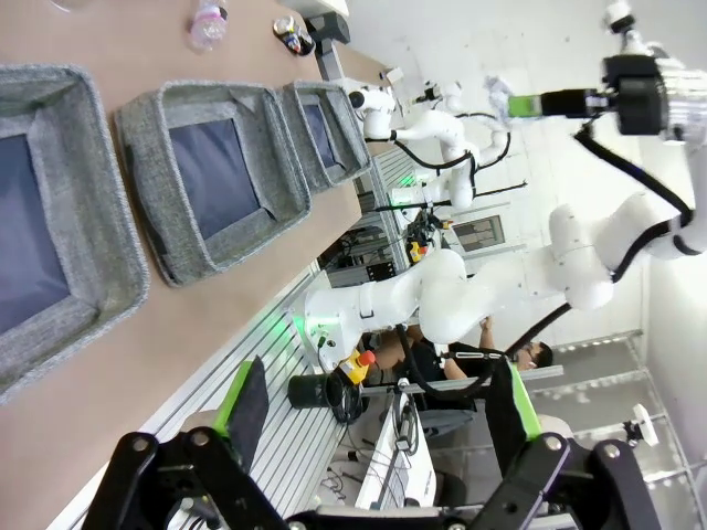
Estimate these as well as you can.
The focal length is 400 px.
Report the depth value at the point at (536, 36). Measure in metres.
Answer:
The point at (536, 36) sits about 2.87 m away.
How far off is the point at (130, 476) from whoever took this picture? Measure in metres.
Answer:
Depth: 0.08 m.
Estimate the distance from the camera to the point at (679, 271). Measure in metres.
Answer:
Somewhere near 2.50 m.
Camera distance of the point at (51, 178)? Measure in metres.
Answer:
Its depth is about 0.29 m.
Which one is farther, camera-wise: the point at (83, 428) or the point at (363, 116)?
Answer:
The point at (363, 116) is deeper.
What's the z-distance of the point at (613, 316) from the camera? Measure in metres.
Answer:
Looks like 3.65 m.
